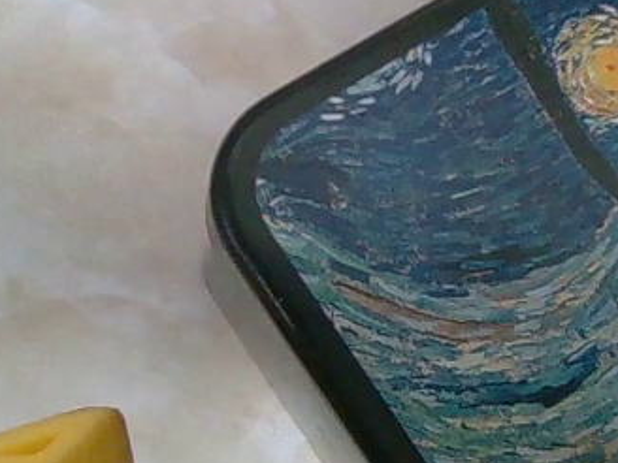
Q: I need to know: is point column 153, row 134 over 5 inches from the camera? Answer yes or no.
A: yes
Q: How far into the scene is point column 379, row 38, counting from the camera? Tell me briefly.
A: The depth of point column 379, row 38 is 3.9 inches.
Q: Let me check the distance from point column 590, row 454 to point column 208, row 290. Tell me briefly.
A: Point column 208, row 290 lies at a distance from point column 590, row 454 of about 3.9 inches.
